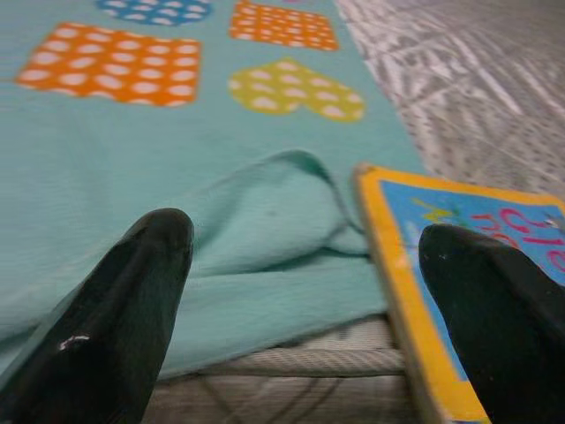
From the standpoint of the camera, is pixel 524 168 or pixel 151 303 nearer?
pixel 151 303

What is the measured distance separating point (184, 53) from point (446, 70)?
1.086 feet

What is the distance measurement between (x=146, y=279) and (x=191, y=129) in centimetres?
21.1

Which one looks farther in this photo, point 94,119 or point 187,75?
point 187,75

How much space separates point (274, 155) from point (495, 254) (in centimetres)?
17.0

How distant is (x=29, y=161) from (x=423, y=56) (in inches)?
18.66

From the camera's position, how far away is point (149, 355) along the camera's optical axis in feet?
0.239

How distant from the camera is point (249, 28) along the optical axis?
433 mm

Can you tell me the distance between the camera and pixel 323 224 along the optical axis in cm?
20.0

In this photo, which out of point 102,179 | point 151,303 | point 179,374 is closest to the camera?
point 151,303

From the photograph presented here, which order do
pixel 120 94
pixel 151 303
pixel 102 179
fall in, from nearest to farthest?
pixel 151 303, pixel 102 179, pixel 120 94

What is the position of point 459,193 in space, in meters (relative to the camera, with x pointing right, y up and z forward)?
(0.127, 0.013, 0.265)

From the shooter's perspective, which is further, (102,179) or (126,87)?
(126,87)

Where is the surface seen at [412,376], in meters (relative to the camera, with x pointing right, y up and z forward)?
(0.054, -0.072, 0.155)

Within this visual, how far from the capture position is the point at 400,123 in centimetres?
33.7

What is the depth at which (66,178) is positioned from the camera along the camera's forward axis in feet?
0.666

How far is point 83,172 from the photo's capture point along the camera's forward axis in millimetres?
209

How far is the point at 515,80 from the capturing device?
0.493 metres

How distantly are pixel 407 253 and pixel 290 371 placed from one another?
9.4 centimetres

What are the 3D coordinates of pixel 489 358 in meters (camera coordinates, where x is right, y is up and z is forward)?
(0.041, -0.030, 0.073)

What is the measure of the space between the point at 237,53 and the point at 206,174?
0.686 ft

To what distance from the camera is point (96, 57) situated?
31.2 cm

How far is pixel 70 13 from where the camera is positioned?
363 millimetres
